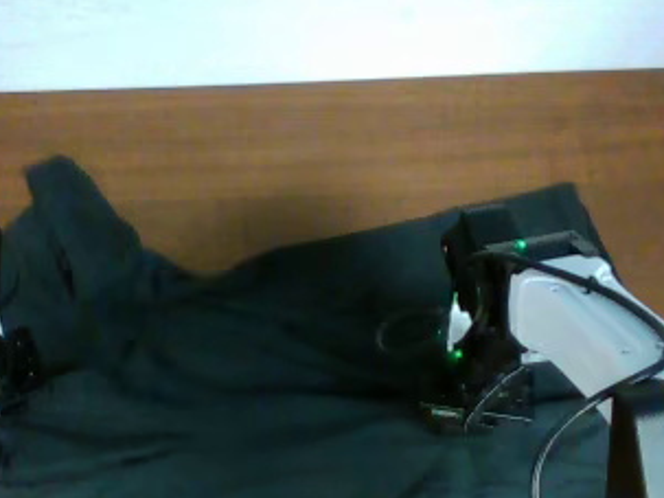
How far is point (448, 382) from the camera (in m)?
0.86
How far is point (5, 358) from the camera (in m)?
0.83
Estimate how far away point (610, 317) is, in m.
0.60
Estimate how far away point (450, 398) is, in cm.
85.5
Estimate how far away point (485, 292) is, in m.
0.71
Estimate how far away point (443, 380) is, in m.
0.86
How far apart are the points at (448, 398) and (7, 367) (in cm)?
37.3
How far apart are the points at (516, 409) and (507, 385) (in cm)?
4.7
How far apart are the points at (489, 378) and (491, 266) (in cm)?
12.3
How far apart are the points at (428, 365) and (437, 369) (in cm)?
0.8
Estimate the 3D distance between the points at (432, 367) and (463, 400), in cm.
4.0
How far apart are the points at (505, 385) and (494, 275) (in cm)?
12.8
